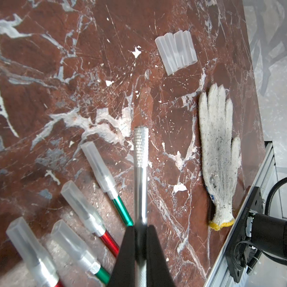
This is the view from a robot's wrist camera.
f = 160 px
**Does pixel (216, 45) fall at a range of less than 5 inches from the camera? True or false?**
False

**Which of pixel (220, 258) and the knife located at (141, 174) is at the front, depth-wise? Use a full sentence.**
In this photo, of pixel (220, 258) and the knife located at (141, 174), the one closer to the camera is the knife located at (141, 174).

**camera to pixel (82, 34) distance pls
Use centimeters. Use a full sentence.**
The camera sees pixel (82, 34) at a depth of 13.0 centimeters.

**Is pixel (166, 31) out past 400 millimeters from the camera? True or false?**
False

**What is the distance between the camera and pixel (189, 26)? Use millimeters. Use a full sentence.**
Relative to the camera, pixel (189, 26) sits at a depth of 237 millimeters.

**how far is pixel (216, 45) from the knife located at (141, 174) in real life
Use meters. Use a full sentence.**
The vector from the knife located at (141, 174) to pixel (216, 45) has a length of 0.306 meters.

